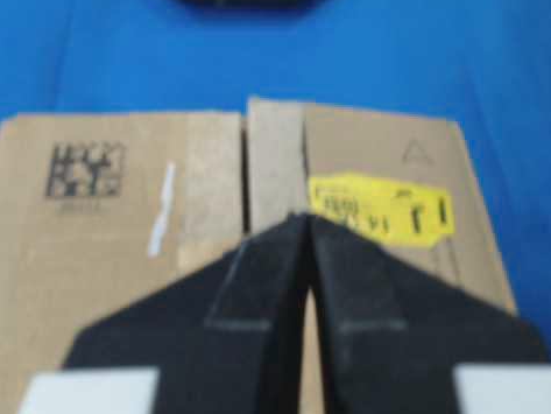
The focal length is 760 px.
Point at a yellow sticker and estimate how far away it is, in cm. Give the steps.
Position in the image: (391, 212)
Opposite edges: (310, 199), (453, 222)
Apparent size = sqrt((453 - 310)^2 + (222 - 199)^2) = 145 px
Real size: about 6.0 cm
Distance from the camera = focal length * real size / apparent size = 760 * 6.0 / 145 = 31.4 cm
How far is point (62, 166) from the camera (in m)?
0.311
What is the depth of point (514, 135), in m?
0.509
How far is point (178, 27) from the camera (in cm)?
55.6
